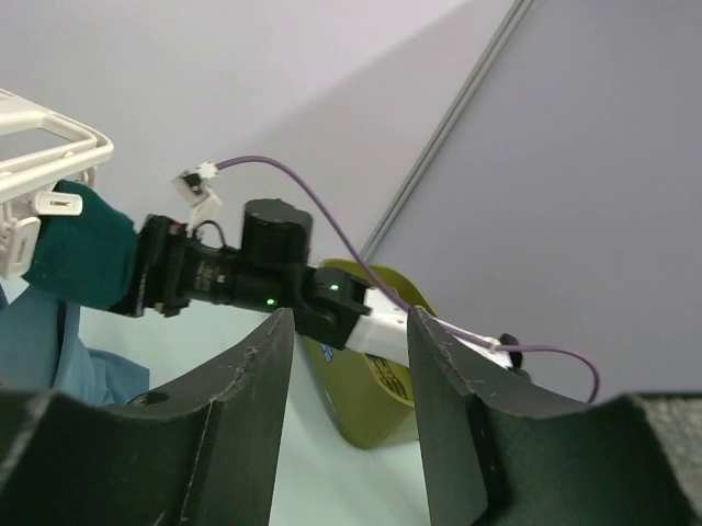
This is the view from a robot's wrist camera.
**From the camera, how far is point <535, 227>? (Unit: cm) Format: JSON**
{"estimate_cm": 95.9}

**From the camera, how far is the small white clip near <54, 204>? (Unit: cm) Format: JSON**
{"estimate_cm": 30.2}

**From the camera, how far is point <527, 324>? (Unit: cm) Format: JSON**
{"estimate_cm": 96.3}

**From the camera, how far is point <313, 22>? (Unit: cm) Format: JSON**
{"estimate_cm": 74.9}

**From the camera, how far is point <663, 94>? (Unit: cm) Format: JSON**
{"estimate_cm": 79.7}

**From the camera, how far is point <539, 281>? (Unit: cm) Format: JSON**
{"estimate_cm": 94.7}

